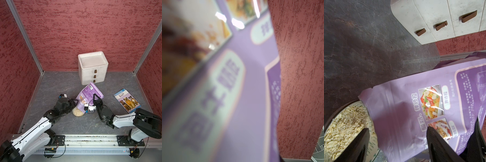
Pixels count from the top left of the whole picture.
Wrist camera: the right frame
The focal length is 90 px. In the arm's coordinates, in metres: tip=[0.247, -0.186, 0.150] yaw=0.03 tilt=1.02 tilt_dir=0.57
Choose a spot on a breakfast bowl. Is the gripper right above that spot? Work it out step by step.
Breakfast bowl: pixel (371, 144)
Where the gripper would land: (387, 127)
Offset right in the image ≈ 0.038 m (measured in the arm's xy plane; from this camera angle, the point appears left of the landing spot)
Offset up in the image ≈ -0.070 m
Image right, in the arm's axes = (cos(yaw), sin(yaw)) = (cos(0.03), sin(0.03)) = (1.000, 0.030)
Image up, in the arm's axes = (-sin(yaw), cos(yaw)) = (-0.030, 1.000)
Move = offset right · image right + offset up · image up = 0.038 · (1.000, 0.030) + (-0.070) · (-0.030, 1.000) = (0.040, -0.069) m
Goal = tip + move = (0.247, -0.186) + (0.040, -0.069) = (0.287, -0.255) m
Length of the move = √(0.040² + (-0.069)²) = 0.080 m
Lined up (within 0.02 m)? 0.080 ≥ 0.02, so no
